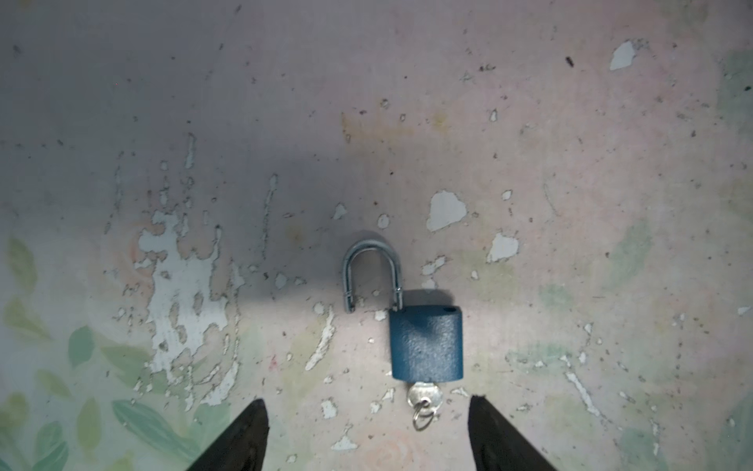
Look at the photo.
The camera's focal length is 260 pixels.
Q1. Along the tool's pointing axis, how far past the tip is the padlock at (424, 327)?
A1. 43 mm.

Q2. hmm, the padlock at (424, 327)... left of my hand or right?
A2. Right.

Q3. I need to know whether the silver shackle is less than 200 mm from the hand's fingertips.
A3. Yep.

